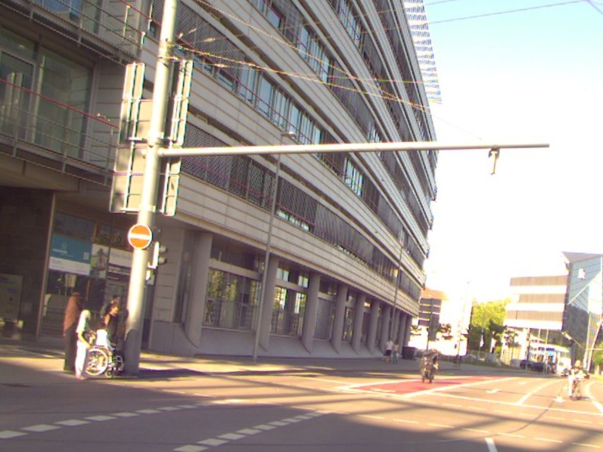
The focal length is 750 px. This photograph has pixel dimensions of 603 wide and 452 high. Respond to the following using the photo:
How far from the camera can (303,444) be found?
880 cm

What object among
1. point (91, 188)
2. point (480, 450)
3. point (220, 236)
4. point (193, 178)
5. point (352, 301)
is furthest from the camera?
point (352, 301)

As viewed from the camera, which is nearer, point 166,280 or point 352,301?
point 166,280

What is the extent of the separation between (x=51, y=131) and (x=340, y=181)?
17.7 m

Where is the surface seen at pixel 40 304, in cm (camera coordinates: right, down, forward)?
(-763, 226, 2225)

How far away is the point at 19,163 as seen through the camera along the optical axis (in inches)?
814

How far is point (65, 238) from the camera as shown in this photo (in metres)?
23.0

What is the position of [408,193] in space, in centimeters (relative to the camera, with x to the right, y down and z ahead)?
(854, -245, 6021)

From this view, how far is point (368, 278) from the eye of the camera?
156ft

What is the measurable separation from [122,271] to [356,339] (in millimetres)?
26059

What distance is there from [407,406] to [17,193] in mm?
13597

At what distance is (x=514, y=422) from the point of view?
1546cm

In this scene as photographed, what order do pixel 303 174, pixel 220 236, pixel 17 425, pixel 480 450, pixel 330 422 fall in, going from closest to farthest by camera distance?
pixel 17 425 < pixel 480 450 < pixel 330 422 < pixel 220 236 < pixel 303 174

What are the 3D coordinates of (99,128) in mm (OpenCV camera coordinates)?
(-5776, -2618, 22435)

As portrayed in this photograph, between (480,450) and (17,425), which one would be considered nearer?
(17,425)

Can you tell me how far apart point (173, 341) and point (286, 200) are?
27.2ft

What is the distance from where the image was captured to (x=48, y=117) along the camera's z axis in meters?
23.1

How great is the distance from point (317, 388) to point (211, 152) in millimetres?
9973

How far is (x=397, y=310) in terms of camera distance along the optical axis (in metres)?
66.4

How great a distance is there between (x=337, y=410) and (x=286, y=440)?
4.88 meters

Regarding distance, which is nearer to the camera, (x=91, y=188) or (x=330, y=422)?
(x=330, y=422)

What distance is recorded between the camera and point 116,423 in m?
8.74

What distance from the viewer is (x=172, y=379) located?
53.9 ft
